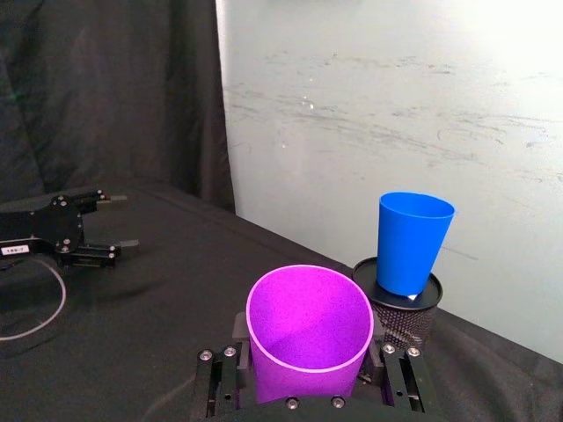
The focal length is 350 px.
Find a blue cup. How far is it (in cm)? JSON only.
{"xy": [415, 220], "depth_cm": 27.8}
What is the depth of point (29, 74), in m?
0.671
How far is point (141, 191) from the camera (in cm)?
76.6
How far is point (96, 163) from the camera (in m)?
0.794
